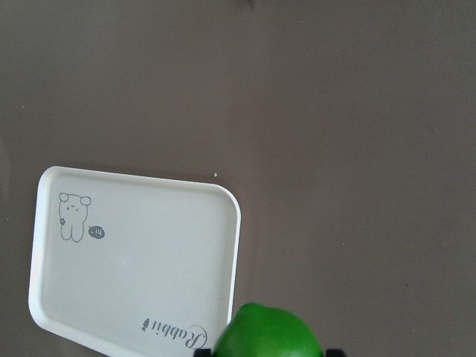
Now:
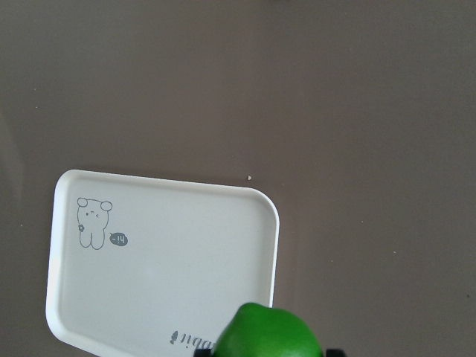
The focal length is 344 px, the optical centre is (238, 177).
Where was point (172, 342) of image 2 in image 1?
[143, 329]
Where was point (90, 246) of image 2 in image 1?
[70, 239]
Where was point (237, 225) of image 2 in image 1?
[203, 219]
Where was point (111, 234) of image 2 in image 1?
[90, 227]
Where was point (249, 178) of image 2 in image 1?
[215, 175]
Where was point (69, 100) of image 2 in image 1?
[53, 100]
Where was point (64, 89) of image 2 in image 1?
[48, 90]
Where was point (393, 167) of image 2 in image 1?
[342, 166]
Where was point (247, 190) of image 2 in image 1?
[212, 186]
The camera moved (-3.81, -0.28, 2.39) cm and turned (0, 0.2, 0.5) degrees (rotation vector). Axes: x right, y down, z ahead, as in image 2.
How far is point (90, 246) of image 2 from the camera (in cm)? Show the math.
In image 1: (70, 239)
Lens distortion: small
Without the rotation = (70, 239) rotated by (0, -0.2, -0.5) degrees = (69, 241)
Shift in x = 69 - 90 = -21 px
Pixels from centre = 69 - 238 = -169 px
Depth = (focal length · move right - pixels from centre · move ahead) / shift = (344 · (-3.81) - (-169) · 2.39) / (-21) = (-1310.64 - (-403.91)) / (-21) = -906.73 / (-21) = 43.2 cm
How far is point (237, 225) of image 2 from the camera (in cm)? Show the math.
In image 1: (203, 219)
Lens distortion: small
Without the rotation = (203, 219) rotated by (0, -0.2, -0.5) degrees = (202, 219)
Shift in x = 202 - 237 = -35 px
Pixels from centre = 202 - 238 = -36 px
Depth = (focal length · move right - pixels from centre · move ahead) / shift = (344 · (-3.81) - (-36) · 2.39) / (-35) = (-1310.64 - (-86.04)) / (-35) = -1224.6 / (-35) = 35.0 cm
